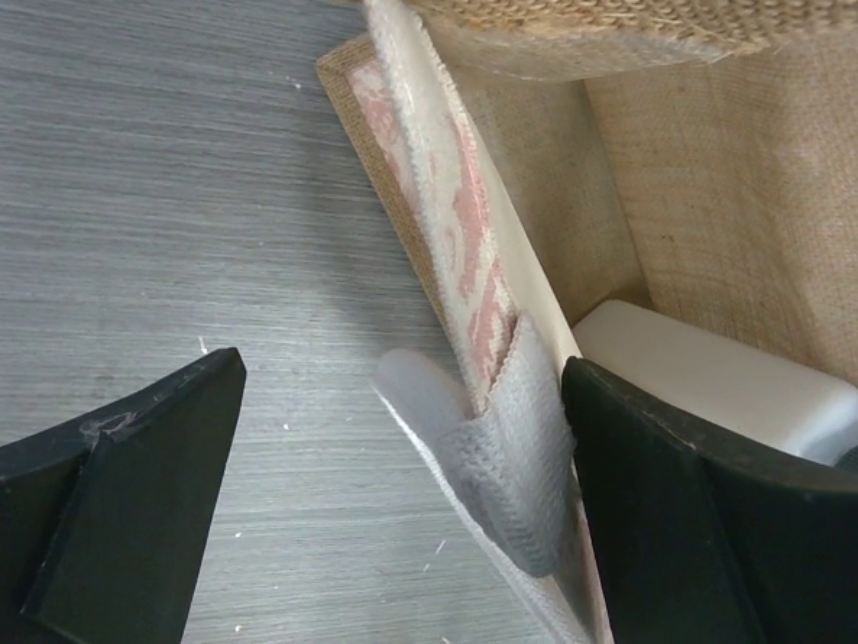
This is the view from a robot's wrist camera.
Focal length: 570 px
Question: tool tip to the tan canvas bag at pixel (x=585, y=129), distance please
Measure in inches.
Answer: 9.5

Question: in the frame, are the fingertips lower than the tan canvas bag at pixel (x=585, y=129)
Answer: yes

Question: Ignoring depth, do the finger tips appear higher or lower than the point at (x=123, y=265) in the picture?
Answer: lower

